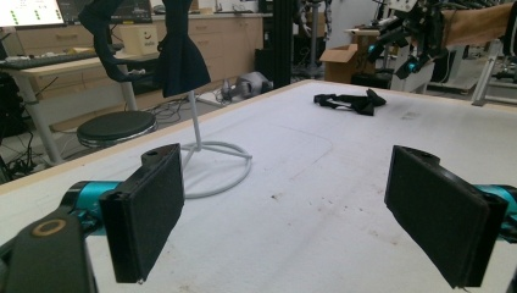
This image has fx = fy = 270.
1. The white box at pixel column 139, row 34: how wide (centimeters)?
18.0cm
